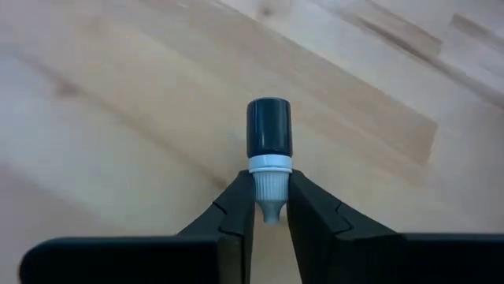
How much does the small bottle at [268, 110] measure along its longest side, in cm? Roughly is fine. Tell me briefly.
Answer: The object referred to as the small bottle at [268, 110] is roughly 5 centimeters long.
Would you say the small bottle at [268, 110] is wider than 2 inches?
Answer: no
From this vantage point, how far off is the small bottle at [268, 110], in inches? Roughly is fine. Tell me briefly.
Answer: Measured from the camera, the small bottle at [268, 110] is 4 inches away.
